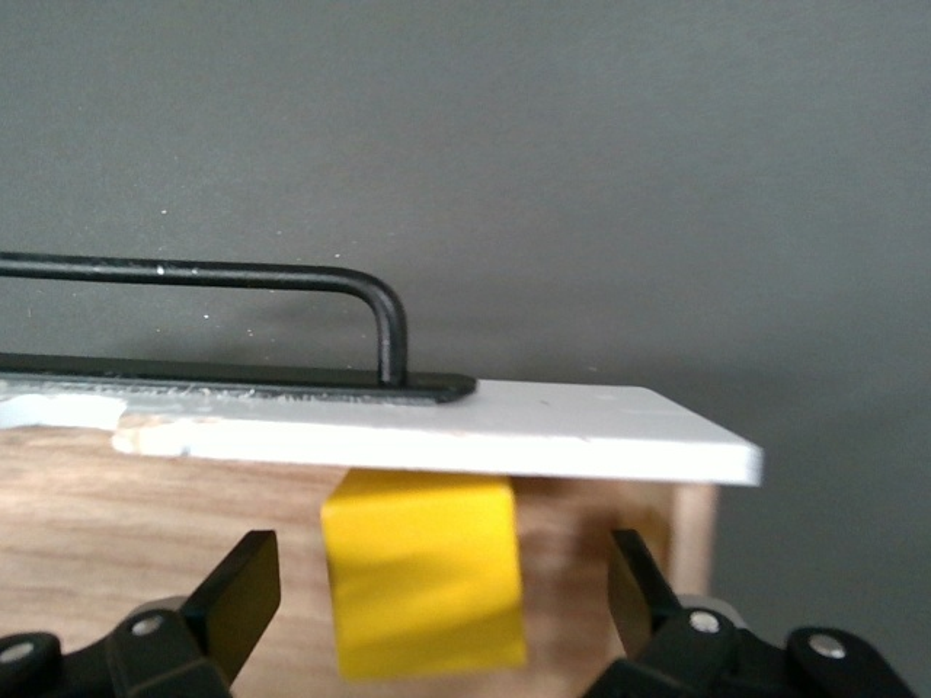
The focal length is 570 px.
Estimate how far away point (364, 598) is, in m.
0.144
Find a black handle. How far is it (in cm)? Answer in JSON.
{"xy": [218, 277], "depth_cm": 14.9}
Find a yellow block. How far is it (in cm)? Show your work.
Pixel: (422, 570)
Edge pixels: (329, 578), (519, 564)
Size in pixels = √((519 − 329)² + (578 − 564)²) = 191 px
Physical size ≈ 4.9 cm
Depth = focal length × physical size / size in pixels = 570 × 4.9 / 191 = 14.6 cm
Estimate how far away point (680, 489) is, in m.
0.154
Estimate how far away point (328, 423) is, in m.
0.124
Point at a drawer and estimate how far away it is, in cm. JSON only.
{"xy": [437, 434], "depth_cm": 12.5}
